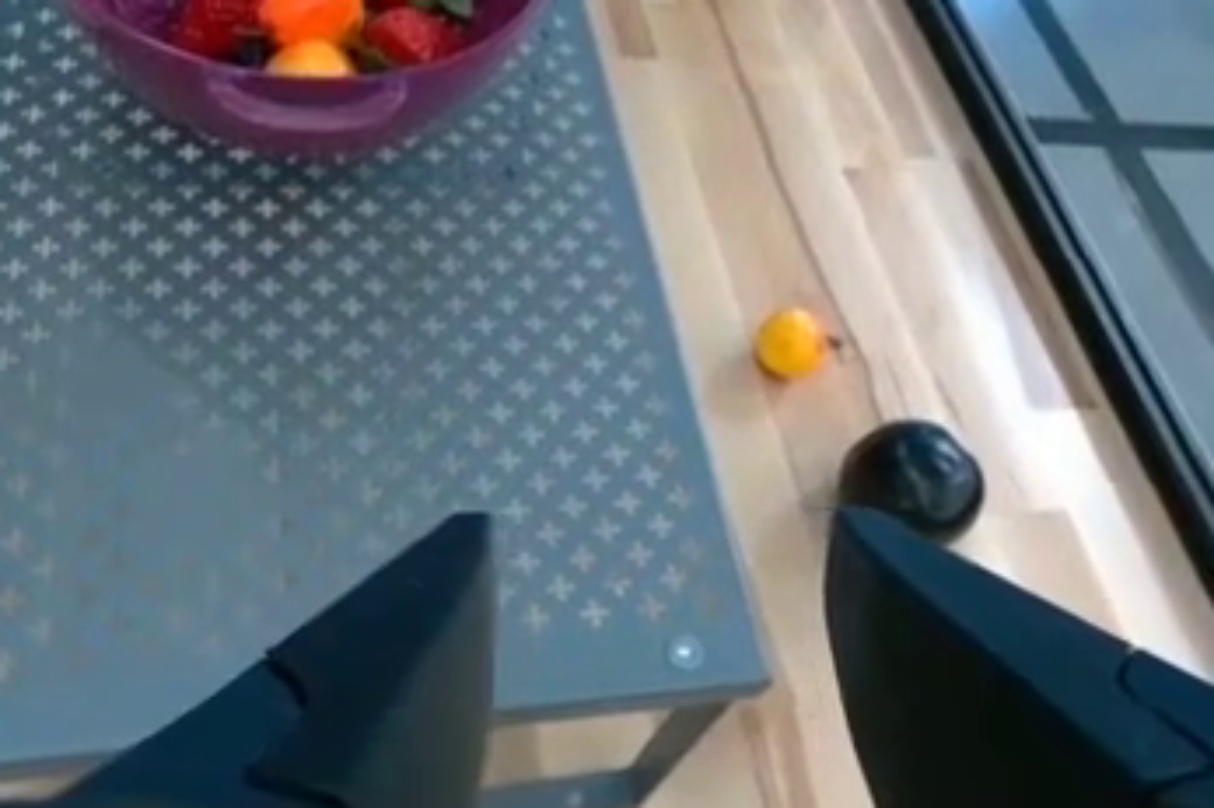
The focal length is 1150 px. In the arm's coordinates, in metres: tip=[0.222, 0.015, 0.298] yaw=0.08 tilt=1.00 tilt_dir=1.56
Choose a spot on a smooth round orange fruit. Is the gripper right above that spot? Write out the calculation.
Smooth round orange fruit: pixel (316, 5)
Spot straight below the gripper: below the image
Error right in the image ≈ -0.073 m
Error up in the image ≈ 0.252 m
Image right, in the arm's axes = (cos(yaw), sin(yaw)) = (cos(0.08), sin(0.08)) = (0.997, 0.080)
Image up, in the arm's axes = (-sin(yaw), cos(yaw)) = (-0.080, 0.997)
Move = error right * image right + error up * image up = -0.073 * (0.997, 0.080) + 0.252 * (-0.080, 0.997) = (-0.093, 0.245) m
Goal = tip + move = (0.222, 0.015) + (-0.093, 0.245) = (0.129, 0.260) m
Distance to move = sqrt((-0.093)^2 + 0.245^2) = 0.262 m
Lined up (within 0.02 m)? 0.262 >= 0.02, so no
